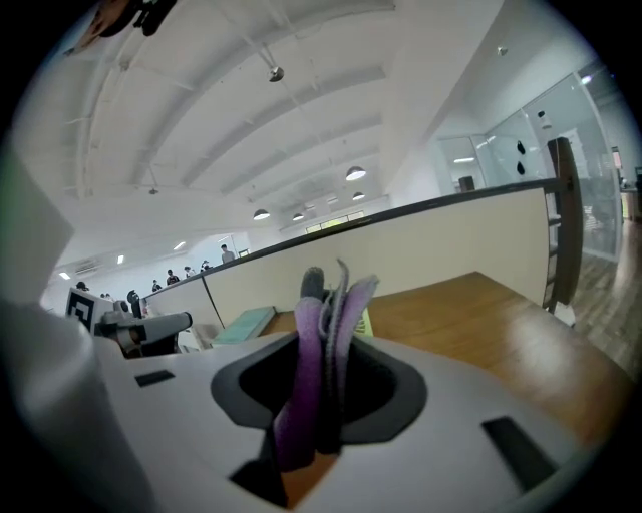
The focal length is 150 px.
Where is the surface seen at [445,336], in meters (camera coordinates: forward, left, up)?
(0.247, -0.263, -0.169)

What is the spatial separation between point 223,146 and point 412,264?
4451 millimetres

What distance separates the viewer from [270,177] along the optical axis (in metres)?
4.495

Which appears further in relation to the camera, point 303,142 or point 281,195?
point 281,195

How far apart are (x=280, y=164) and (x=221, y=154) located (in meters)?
1.704

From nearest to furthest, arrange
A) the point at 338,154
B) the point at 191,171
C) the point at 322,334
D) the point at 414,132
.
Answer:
1. the point at 322,334
2. the point at 414,132
3. the point at 191,171
4. the point at 338,154

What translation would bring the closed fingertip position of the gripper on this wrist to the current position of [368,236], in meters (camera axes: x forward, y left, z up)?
(0.385, -0.162, 0.120)

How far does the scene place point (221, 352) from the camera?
0.065 meters

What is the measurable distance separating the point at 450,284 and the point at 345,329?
53.5cm

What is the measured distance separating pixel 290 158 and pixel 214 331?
456.2cm

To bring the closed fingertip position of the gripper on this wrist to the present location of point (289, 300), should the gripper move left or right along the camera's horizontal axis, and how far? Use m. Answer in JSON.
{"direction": "left", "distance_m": 0.131}

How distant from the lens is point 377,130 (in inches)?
135.56

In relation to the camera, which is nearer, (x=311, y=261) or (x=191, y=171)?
(x=311, y=261)

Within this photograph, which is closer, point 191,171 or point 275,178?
point 191,171

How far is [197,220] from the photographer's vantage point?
3739 millimetres

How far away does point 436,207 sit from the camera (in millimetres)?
419

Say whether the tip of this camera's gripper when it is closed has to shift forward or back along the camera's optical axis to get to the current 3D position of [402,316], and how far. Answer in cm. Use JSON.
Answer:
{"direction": "forward", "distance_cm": 26.6}

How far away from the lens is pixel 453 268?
0.433 metres

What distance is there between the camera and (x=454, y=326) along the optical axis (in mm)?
259

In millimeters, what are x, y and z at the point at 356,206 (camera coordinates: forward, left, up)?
(6401, -1511, 2219)

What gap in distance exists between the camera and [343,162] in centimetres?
475.2

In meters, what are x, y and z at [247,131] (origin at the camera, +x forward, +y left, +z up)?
(2.602, 1.680, 2.811)

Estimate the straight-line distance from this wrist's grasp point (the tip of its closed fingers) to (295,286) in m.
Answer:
0.501

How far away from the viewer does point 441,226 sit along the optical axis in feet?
1.391

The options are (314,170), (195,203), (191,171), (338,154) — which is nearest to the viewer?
(191,171)

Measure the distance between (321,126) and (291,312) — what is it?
4269mm

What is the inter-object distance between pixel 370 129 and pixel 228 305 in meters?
5.033
